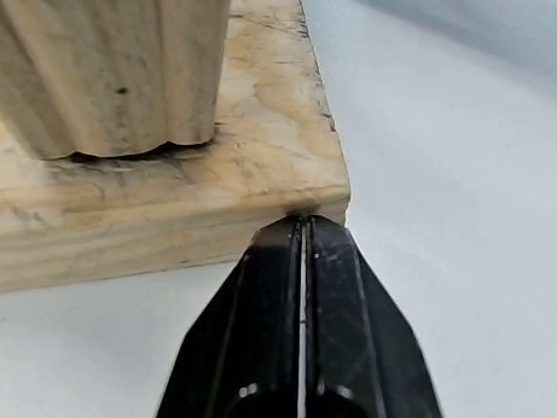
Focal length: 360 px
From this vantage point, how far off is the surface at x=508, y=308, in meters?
approx. 0.106 m
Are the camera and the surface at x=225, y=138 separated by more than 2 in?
yes
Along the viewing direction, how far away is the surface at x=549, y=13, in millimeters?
approx. 196 mm
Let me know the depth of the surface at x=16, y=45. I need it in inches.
approx. 2.6 in
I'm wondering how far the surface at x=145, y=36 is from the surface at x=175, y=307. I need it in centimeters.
approx. 6.4 cm
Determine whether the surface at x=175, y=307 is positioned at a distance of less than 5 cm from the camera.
no
